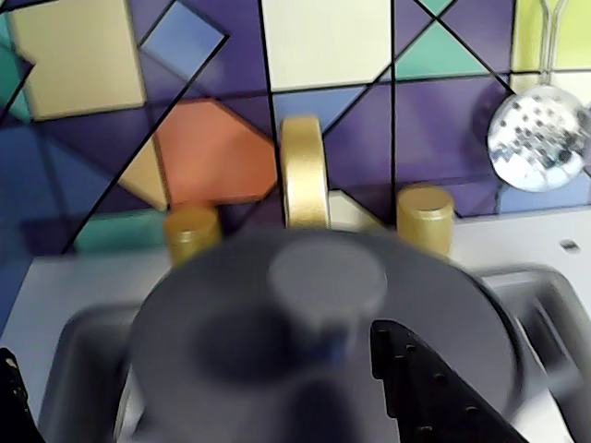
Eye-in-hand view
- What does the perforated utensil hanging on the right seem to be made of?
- It seems to be made of shiny, silver-coloured metal.
- Point x=206, y=235 is less than 60 centimeters from camera, true?
- Yes
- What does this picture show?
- It shows a blurry dark grey round object with a knob in front of a sink with gold-coloured fittings and a multicoloured tile-patterned wall.
- Give me the range from the camera to the gold tap at pixel x=304, y=175.
- Approx. 24.0 centimeters
- What's the depth of point x=149, y=279 in this frame?
- Approx. 32.3 centimeters
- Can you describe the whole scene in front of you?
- You are looking at a sink area with a gold-coloured tap and a wall patterned with colourful tiles behind it. A dark grey round object with a knob on top, which looks like a lid, is close to you above the sink, with your black gripper fingers at the lower edge. A silver utensil with holes hangs at the upper right.
